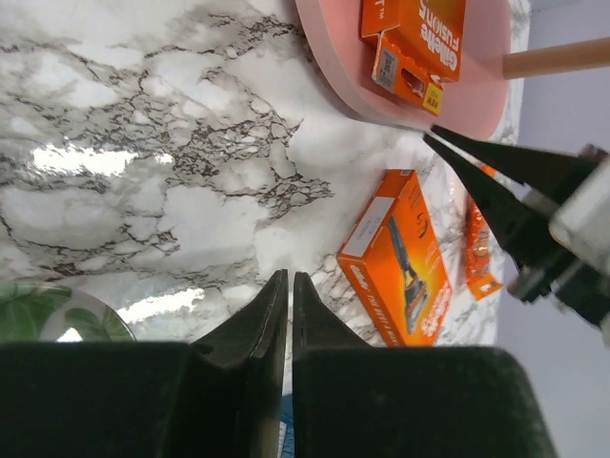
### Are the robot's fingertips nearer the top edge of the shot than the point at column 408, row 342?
Yes

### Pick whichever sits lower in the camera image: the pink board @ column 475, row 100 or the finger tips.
The finger tips

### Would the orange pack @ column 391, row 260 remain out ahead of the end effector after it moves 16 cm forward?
No

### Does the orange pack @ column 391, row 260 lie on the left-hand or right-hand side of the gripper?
Right

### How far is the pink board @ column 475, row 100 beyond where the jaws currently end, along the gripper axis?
27 cm

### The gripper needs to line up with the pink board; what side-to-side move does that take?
Right by 18 cm

